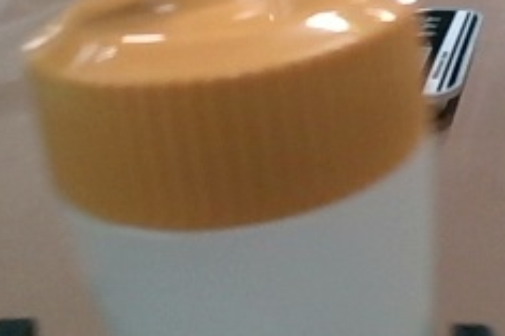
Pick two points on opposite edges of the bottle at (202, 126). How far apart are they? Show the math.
Physical span ~ 5.3 cm
Endpoints: (46, 141), (421, 107)
Span in the image = sqrt((421 - 46)**2 + (141 - 107)**2) = 377 px
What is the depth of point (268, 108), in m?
0.103
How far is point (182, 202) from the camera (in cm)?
11.3
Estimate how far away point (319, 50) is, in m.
0.102
